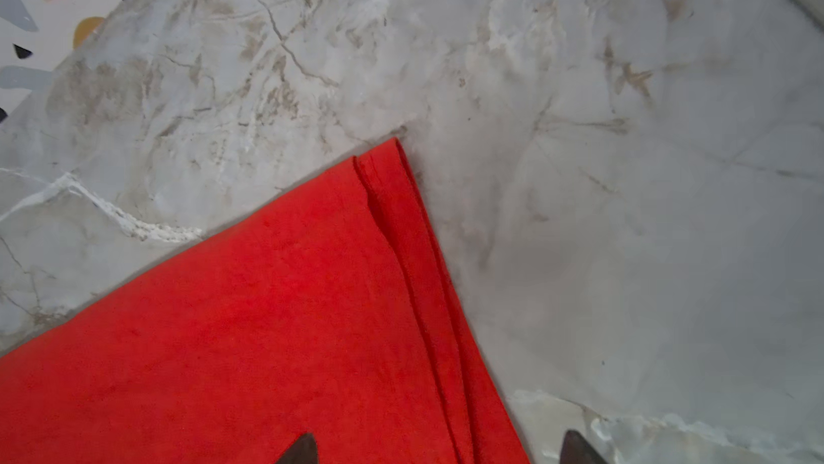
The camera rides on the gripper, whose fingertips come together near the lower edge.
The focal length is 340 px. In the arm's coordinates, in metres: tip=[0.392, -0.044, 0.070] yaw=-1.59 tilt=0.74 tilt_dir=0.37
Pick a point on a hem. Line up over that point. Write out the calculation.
Hem: at (434, 323)
Going straight down, the gripper lands at: (478, 408)
Gap right in the picture: about -0.019 m
Gap up in the picture: about 0.034 m
Picture right, in the arm's axes = (cos(yaw), sin(yaw)) = (cos(-1.59), sin(-1.59)) = (-0.019, -1.000)
Picture up, in the arm's axes = (-sin(yaw), cos(yaw)) = (1.000, -0.019)
Move = gap right * picture right + gap up * picture up = -0.019 * (-0.019, -1.000) + 0.034 * (1.000, -0.019) = (0.034, 0.018) m
Target = tip + move = (0.392, -0.044) + (0.034, 0.018) = (0.426, -0.026) m
Distance to move = sqrt(0.034^2 + 0.018^2) = 0.038 m
Lined up before the move (within 0.02 m)? 0.038 >= 0.02, so no
